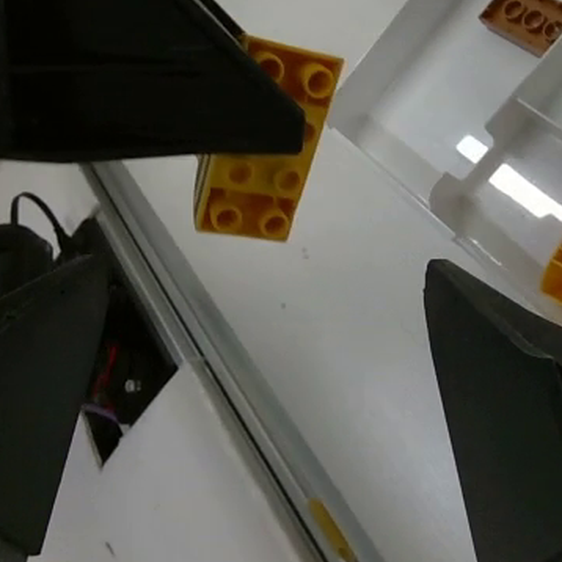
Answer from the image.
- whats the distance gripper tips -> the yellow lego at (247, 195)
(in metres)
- 0.051 m
